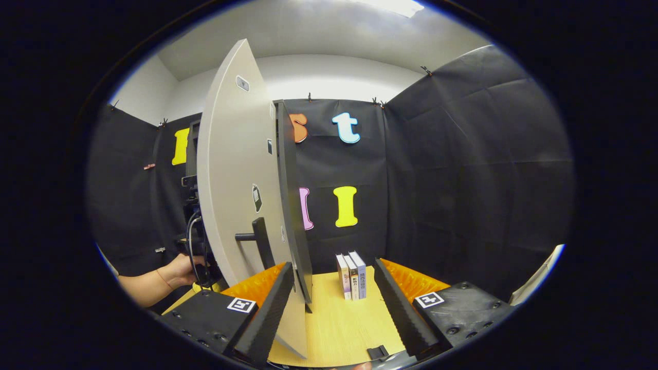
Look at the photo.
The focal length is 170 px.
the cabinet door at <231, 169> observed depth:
17 cm
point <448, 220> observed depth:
62 cm
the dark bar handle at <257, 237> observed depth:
15 cm
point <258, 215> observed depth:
24 cm
